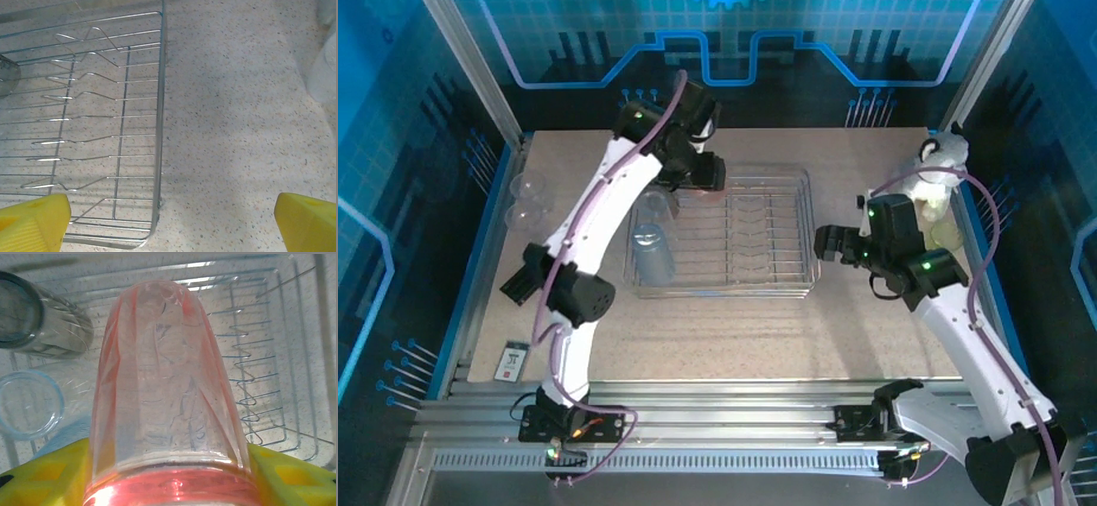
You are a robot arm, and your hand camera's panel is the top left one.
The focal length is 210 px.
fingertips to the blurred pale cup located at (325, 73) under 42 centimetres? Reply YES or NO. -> YES
